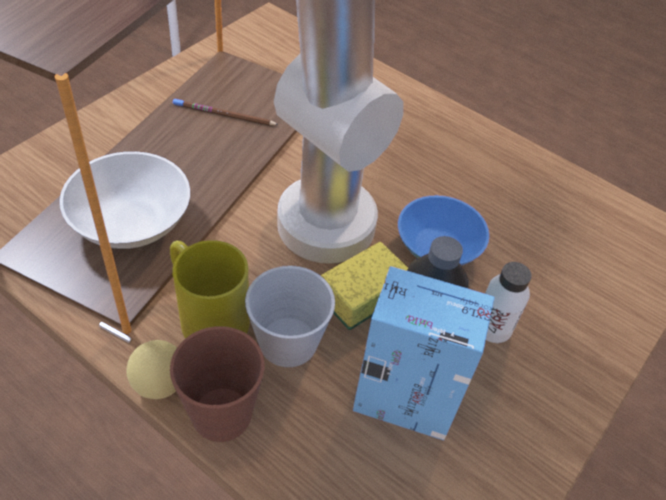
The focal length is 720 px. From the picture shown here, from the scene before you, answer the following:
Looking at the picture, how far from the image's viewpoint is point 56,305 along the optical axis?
771 mm

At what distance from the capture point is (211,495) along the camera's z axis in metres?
1.479

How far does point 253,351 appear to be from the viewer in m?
0.657

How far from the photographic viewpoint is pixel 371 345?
0.622m

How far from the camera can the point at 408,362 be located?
0.623 meters

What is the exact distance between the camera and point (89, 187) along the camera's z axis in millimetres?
589

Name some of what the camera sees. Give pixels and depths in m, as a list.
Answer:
- cup (218,380): 0.708 m
- ball (151,369): 0.671 m
- bowl (443,222): 0.883 m
- bottle (508,300): 0.730 m

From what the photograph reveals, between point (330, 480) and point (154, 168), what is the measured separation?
42.4 cm

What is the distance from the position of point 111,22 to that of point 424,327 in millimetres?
348

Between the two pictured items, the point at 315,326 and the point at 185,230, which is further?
the point at 185,230

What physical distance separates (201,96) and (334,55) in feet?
1.362

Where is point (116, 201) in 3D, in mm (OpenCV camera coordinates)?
(-259, -58, 858)

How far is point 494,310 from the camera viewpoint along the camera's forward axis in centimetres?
74.6

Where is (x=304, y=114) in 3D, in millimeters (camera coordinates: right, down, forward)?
(-28, -134, 707)

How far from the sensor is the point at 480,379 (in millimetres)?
753

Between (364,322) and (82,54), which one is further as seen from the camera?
(364,322)

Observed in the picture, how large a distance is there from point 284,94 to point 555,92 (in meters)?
1.957

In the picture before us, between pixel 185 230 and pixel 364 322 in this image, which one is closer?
pixel 364 322
